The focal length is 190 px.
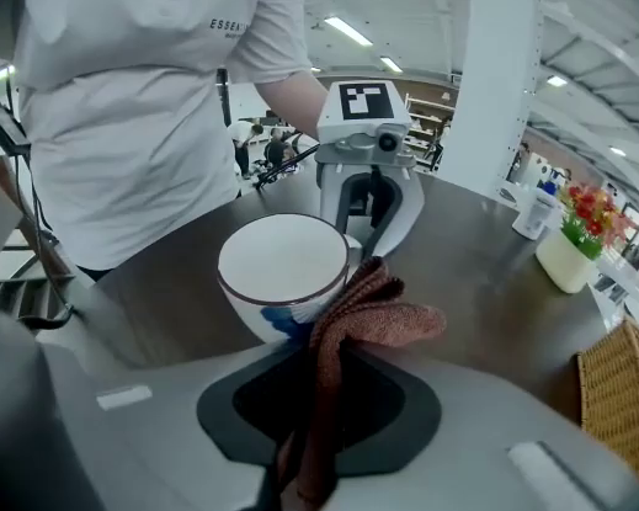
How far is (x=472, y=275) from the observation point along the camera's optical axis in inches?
8.61

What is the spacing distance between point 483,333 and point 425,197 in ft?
1.100

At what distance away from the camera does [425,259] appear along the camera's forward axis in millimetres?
243

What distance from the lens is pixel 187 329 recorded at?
0.520ft

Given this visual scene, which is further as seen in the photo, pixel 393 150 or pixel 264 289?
pixel 393 150

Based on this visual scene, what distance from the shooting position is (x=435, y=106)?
320.4 cm

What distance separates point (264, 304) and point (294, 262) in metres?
0.029

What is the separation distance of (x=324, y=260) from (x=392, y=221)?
7.3 cm

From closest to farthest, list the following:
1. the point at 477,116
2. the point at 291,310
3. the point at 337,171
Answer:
the point at 291,310 → the point at 337,171 → the point at 477,116

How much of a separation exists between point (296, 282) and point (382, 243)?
76mm

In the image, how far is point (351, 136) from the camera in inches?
6.36

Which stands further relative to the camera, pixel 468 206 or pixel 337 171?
pixel 468 206

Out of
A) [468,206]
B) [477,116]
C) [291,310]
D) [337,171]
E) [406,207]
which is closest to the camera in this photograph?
[291,310]

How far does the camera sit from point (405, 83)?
10.722ft

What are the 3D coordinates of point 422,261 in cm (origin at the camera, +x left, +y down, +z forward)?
(-14.5, 0.9, 23.9)

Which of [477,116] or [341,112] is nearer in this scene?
[341,112]

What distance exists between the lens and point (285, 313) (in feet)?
0.313

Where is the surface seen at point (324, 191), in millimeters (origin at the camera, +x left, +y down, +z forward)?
(-4, -59, 164)

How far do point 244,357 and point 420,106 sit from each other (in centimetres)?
559.7

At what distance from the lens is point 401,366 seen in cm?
7.2

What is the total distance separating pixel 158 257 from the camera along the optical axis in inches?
8.83

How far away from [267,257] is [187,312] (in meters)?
0.140

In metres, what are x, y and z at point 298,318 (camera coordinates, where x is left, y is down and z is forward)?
(0.011, 0.034, 0.098)
